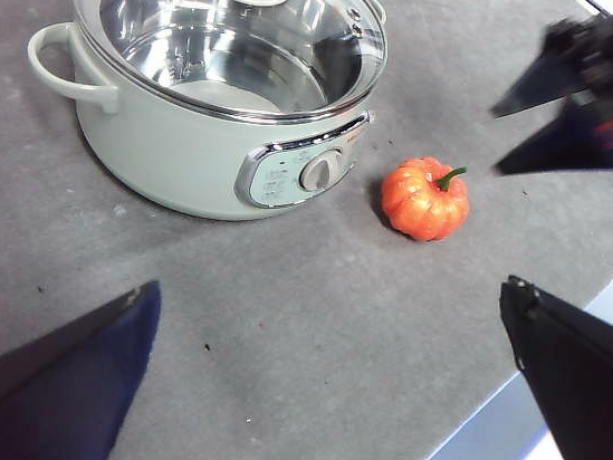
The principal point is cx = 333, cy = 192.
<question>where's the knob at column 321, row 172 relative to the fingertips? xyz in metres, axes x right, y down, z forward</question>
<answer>(-0.010, -0.043, 0.277)</answer>
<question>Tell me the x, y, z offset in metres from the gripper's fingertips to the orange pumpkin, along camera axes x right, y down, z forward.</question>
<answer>(0.085, -0.018, 0.329)</answer>
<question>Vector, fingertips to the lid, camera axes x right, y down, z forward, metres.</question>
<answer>(-0.080, -0.165, 0.357)</answer>
